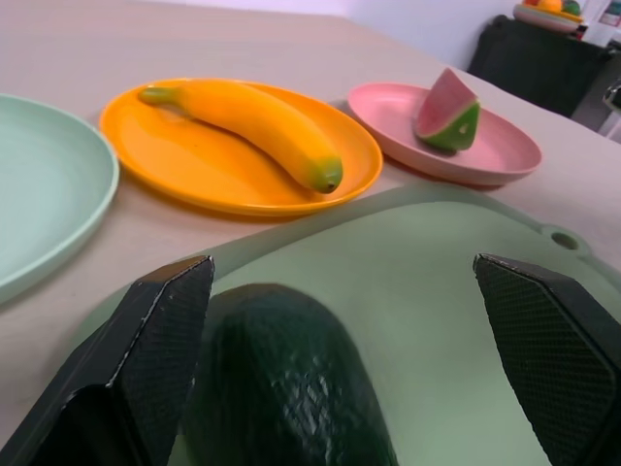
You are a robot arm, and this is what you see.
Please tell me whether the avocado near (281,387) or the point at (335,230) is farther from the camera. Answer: the point at (335,230)
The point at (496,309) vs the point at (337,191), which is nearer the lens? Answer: the point at (496,309)
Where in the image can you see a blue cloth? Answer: This image doesn't seem to have a blue cloth in it.
